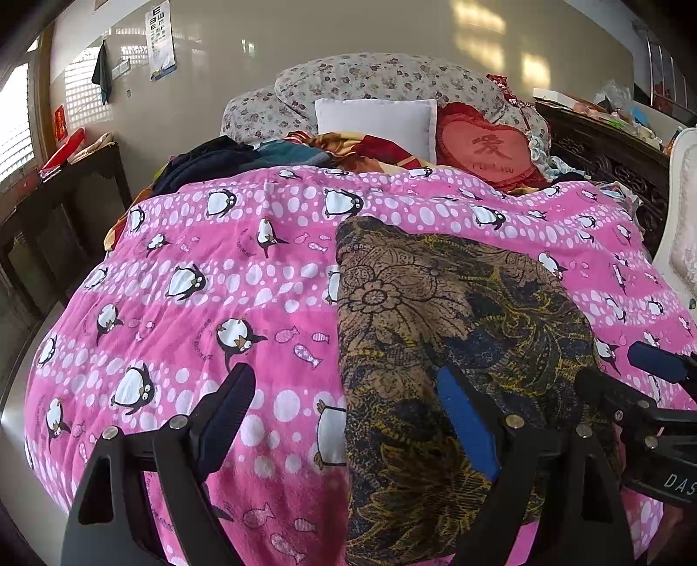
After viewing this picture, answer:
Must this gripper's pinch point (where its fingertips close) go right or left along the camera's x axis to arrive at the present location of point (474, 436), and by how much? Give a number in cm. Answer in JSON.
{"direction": "right", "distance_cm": 4.1}

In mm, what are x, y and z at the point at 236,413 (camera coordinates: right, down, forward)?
(-42, 46, 89)

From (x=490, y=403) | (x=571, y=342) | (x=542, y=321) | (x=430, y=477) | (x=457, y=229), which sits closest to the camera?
(x=490, y=403)

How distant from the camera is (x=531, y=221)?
0.291m

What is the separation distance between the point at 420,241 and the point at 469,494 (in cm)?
21.0

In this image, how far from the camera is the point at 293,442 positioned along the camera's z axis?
145 millimetres

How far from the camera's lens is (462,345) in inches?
6.54

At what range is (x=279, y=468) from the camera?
0.131 metres

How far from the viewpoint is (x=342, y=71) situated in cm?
71.1

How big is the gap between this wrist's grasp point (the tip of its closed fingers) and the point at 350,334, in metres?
0.037

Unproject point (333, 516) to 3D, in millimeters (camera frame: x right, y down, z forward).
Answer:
(-8, 129, 114)

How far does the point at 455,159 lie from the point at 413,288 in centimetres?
76.7

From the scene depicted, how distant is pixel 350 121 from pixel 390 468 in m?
0.876

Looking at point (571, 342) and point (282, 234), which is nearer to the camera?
point (571, 342)

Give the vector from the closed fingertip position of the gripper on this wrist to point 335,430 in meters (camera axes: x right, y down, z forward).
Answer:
(-0.007, 0.052, 0.023)

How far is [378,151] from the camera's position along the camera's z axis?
65.0 centimetres

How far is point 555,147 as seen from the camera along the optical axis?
83.5cm

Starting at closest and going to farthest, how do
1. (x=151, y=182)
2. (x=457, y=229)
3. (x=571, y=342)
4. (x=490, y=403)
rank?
1. (x=490, y=403)
2. (x=571, y=342)
3. (x=457, y=229)
4. (x=151, y=182)

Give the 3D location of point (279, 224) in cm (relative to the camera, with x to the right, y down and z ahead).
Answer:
(-8.3, -8.5, 31.6)

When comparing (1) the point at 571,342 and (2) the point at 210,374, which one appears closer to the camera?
(1) the point at 571,342

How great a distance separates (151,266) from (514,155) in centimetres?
96.9

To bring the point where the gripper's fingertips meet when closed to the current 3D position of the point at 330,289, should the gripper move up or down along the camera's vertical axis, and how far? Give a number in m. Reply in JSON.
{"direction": "up", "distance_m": 0.038}

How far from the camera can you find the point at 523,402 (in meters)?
0.131

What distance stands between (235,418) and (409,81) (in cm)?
104.6

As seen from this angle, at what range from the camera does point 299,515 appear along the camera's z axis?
112mm

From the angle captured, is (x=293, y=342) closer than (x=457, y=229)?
Yes

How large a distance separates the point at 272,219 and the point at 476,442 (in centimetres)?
30.8
